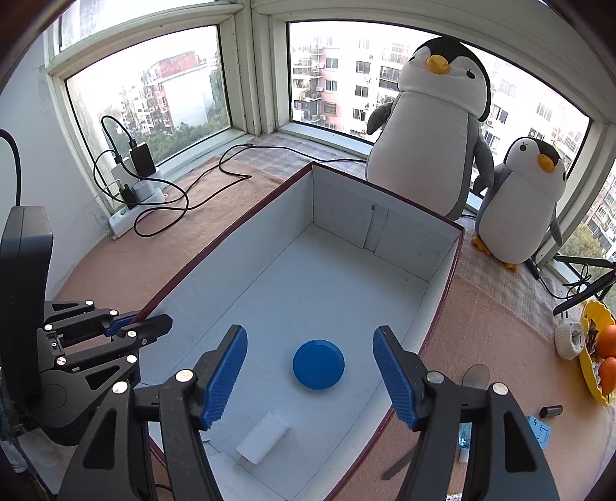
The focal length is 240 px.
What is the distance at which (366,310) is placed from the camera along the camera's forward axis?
0.26 m

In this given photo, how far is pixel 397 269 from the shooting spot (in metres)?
0.30

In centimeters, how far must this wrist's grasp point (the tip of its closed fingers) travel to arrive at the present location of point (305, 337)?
12.3

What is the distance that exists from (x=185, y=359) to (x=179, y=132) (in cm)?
49.4

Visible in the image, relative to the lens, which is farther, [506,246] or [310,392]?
[506,246]

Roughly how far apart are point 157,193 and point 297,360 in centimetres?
39.4

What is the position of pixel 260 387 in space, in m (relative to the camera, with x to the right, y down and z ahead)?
(-0.049, 0.120, 0.214)

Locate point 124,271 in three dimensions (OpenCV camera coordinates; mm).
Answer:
(-292, 6, 295)

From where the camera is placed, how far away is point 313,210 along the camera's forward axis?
32.2 cm

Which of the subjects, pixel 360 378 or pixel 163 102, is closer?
pixel 360 378

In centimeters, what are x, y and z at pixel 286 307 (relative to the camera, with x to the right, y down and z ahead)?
(-2.6, 4.5, 26.6)

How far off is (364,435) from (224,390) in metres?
0.11

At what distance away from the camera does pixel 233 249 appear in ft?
0.71

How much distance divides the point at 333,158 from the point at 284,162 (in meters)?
0.10

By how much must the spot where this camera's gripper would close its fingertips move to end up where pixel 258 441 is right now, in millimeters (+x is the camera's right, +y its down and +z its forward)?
(-43, 108, 26)

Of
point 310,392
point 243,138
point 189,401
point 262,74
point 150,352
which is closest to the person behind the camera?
point 189,401

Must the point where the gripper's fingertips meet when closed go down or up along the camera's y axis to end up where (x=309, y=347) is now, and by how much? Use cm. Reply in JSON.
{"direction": "down", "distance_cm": 4.1}

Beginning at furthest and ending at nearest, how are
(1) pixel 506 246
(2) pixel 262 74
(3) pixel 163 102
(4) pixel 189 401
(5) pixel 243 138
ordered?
(5) pixel 243 138 → (2) pixel 262 74 → (3) pixel 163 102 → (1) pixel 506 246 → (4) pixel 189 401

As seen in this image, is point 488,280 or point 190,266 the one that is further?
point 488,280

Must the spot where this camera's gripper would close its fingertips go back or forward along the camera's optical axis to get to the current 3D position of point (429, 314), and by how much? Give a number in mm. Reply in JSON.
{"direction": "forward", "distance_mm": 43}

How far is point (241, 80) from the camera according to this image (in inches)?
16.57

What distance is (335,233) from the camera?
12.94 inches

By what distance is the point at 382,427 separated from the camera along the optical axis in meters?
0.11

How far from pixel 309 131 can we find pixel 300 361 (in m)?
0.52

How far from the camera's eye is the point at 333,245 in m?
0.32

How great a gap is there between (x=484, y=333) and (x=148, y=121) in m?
0.71

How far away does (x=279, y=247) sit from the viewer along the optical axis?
0.972 ft
